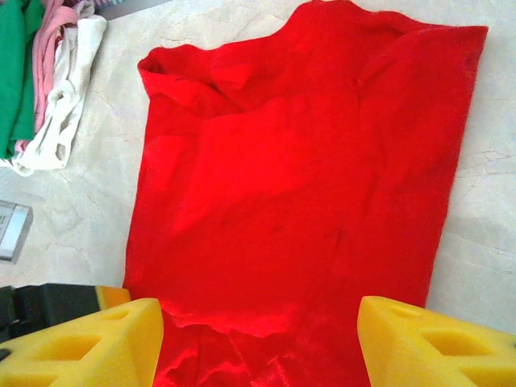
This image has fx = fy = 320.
Input: Would the tool's pointing direction hit within 0.016 m of the red t-shirt @ x=298, y=177?
Output: no
Input: Is the gripper going to be short of the red t-shirt @ x=298, y=177 even after moving 0.3 m in the direction it points?
Output: no
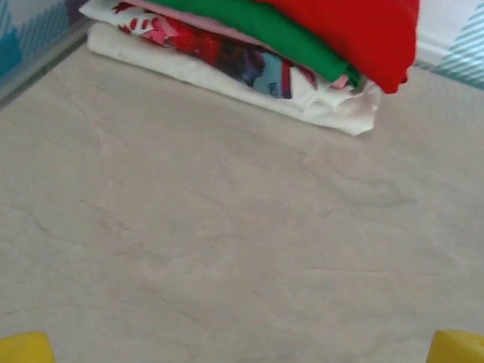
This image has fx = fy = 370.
Input: Would the tool's pointing direction hit within 0.02 m of the whitish shirt @ x=224, y=77?
Output: no
Input: Is the gripper going to be short of the whitish shirt @ x=224, y=77 even after moving 0.6 m in the direction it points?
Output: no
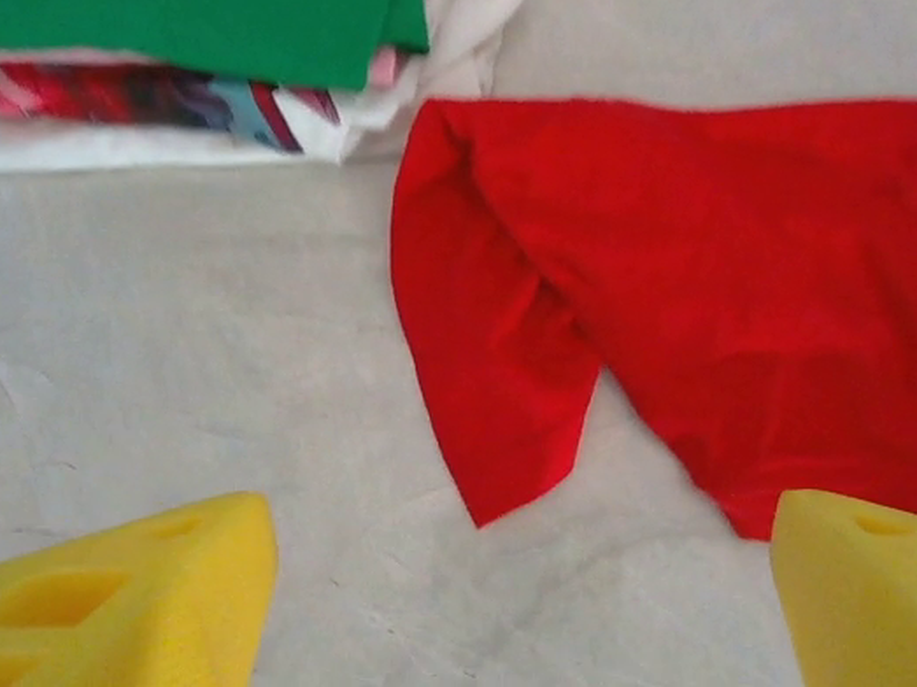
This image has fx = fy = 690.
Input: Is the gripper going to be short of the short sleeve even after moving 0.1 m in the direction it points?
Output: yes
